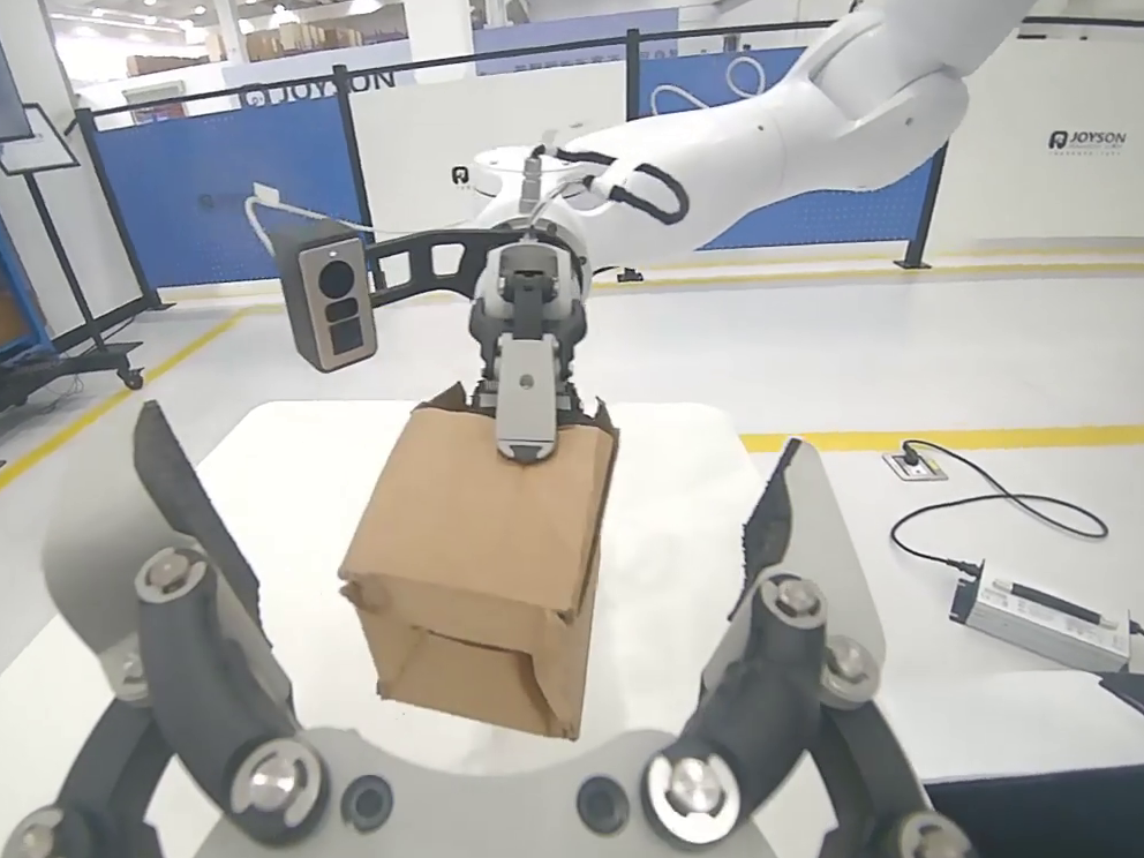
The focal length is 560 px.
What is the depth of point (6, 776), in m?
0.31
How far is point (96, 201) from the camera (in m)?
3.07
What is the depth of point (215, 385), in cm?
233.1
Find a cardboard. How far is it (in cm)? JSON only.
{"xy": [471, 564], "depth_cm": 16.4}
